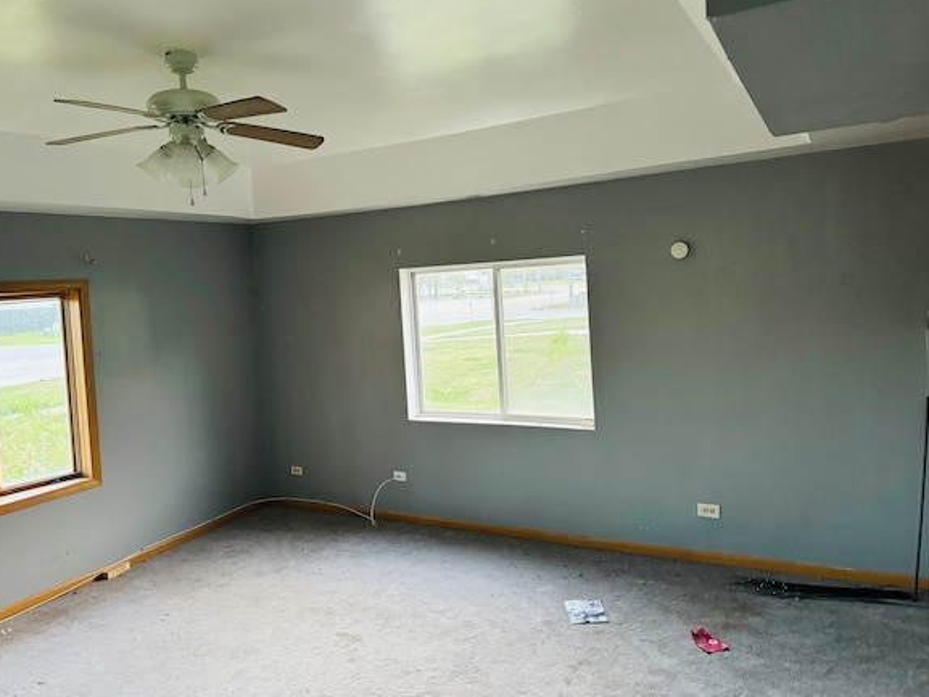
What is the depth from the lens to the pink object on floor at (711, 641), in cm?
337.5
